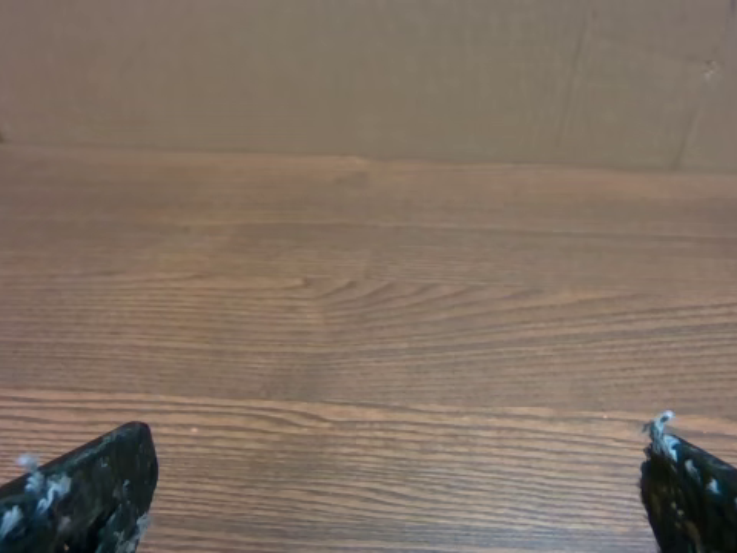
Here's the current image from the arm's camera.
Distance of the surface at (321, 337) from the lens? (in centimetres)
34.2cm.
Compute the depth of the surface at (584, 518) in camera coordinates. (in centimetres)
23.1cm.
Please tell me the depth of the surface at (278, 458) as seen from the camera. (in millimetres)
266mm.
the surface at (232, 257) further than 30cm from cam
Yes.
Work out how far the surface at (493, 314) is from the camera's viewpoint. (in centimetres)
35.8cm.
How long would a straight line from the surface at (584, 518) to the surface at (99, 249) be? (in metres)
0.415m.
